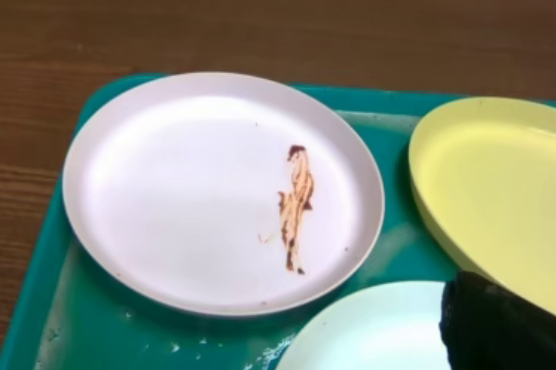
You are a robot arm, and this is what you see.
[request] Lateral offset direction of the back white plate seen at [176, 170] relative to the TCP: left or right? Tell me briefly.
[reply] Confirmed: left.
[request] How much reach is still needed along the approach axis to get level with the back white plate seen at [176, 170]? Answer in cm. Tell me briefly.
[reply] Approximately 18.9 cm.
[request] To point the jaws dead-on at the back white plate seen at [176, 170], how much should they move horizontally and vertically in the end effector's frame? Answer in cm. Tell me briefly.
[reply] Go 2.1 cm left and 8.9 cm down.
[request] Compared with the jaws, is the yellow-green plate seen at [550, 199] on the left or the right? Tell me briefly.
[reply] Right.
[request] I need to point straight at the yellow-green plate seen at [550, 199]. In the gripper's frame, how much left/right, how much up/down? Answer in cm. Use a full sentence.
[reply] It's 21.9 cm right and 10.8 cm down in the gripper's frame.
